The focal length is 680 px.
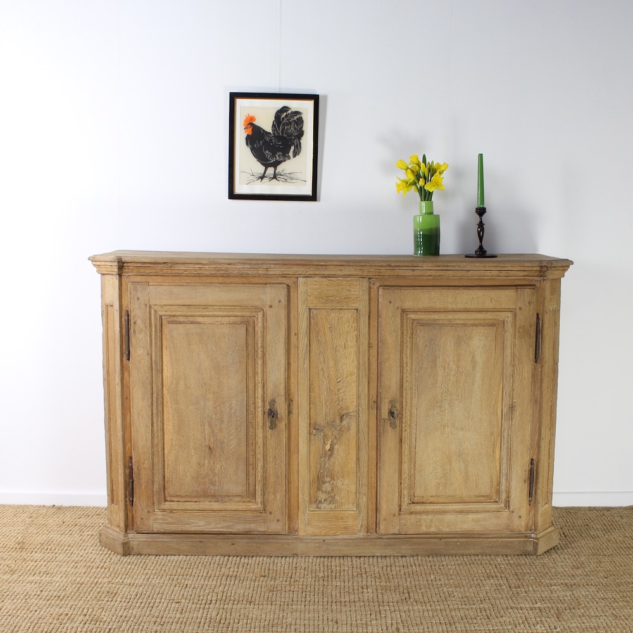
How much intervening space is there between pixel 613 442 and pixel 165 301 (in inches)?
79.6

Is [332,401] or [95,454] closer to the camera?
[332,401]

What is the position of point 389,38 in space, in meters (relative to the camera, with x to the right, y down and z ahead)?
(0.30, -1.13, 2.77)

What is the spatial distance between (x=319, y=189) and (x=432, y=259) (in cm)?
64

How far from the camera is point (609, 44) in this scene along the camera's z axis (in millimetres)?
2809

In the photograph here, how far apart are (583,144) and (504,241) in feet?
1.69

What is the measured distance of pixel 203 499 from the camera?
252cm

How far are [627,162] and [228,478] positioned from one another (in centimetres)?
208

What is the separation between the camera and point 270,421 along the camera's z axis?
2484 millimetres

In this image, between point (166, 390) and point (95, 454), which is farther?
point (95, 454)

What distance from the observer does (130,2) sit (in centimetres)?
276

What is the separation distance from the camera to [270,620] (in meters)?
2.14

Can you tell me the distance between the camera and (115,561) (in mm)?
2496

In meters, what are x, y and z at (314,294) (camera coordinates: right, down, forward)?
(-0.01, -0.08, 2.44)

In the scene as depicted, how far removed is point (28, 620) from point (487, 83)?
258 centimetres

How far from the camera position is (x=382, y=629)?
6.91 ft

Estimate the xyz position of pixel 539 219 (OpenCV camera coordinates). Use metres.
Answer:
(0.94, -0.41, 2.88)

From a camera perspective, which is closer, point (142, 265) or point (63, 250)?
point (142, 265)

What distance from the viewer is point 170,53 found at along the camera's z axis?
2.77m

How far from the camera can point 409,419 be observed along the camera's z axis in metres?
2.50

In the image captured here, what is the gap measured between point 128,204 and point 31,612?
1.57m
